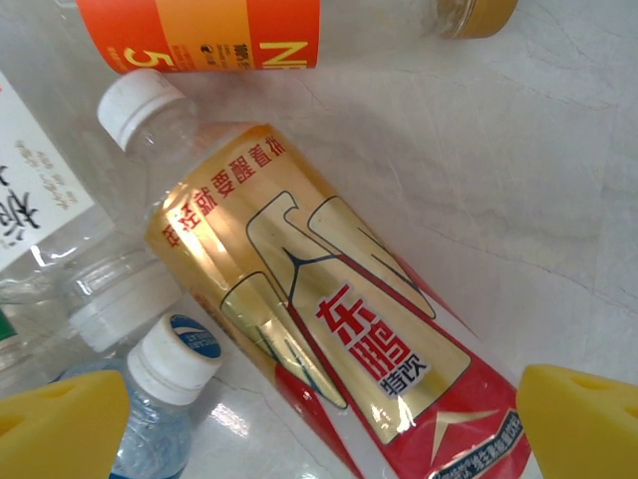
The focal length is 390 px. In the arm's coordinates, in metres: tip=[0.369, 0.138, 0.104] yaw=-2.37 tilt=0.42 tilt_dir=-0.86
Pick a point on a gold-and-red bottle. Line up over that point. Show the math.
Gold-and-red bottle: at (329, 330)
Going straight down, the gripper lands at: (318, 354)
Gap right in the image ≈ 0.003 m
Gap up in the image ≈ 0.008 m
Image right, in the arm's axes = (cos(yaw), sin(yaw)) = (cos(-2.37), sin(-2.37)) = (-0.717, -0.697)
Image up, in the arm's axes = (-sin(yaw), cos(yaw)) = (0.697, -0.717)
Move = gap right * image right + gap up * image up = 0.003 * (-0.717, -0.697) + 0.008 * (0.697, -0.717) = (0.003, -0.008) m
New position = tip + move = (0.369, 0.138) + (0.003, -0.008) = (0.372, 0.130) m
Length of the move = sqrt(0.003^2 + (-0.008)^2) = 0.009 m
Lined up before the move (within 0.02 m)? 0.009 < 0.02, so yes
